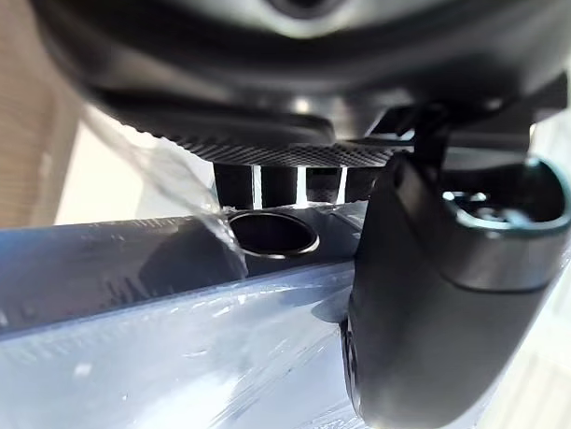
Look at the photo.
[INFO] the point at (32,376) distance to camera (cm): 6
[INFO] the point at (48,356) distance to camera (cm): 6
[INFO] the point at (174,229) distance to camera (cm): 8
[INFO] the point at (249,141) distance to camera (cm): 6
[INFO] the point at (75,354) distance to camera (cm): 6
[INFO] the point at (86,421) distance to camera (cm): 7
